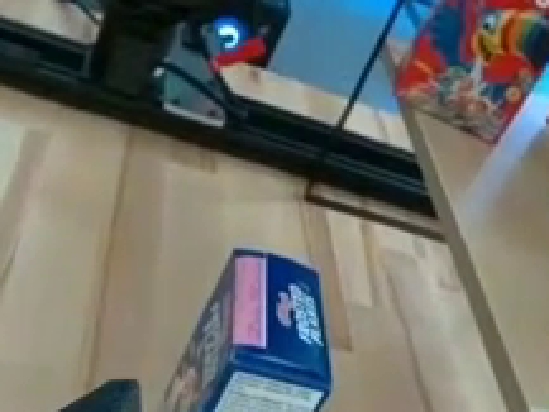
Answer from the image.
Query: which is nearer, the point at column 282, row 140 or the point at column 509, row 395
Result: the point at column 509, row 395
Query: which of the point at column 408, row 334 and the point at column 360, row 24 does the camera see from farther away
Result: the point at column 360, row 24
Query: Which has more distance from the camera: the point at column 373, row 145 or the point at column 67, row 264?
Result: the point at column 373, row 145
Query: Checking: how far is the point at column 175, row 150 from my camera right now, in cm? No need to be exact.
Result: 65cm
